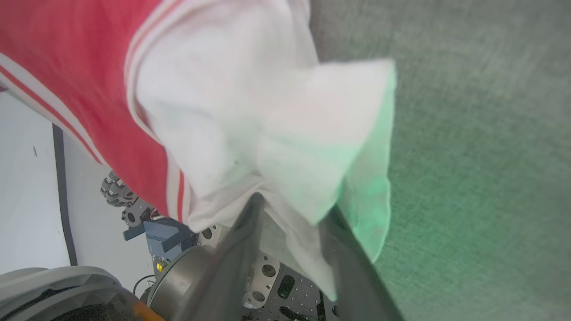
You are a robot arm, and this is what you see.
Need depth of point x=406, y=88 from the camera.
6.7 centimeters

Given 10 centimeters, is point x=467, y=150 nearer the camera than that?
Yes

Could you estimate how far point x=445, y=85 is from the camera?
6.2 centimeters

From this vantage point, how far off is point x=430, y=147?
7.0 centimeters

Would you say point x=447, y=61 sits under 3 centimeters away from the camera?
No

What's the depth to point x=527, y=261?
6.9 centimeters

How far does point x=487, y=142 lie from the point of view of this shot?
6.3 centimeters

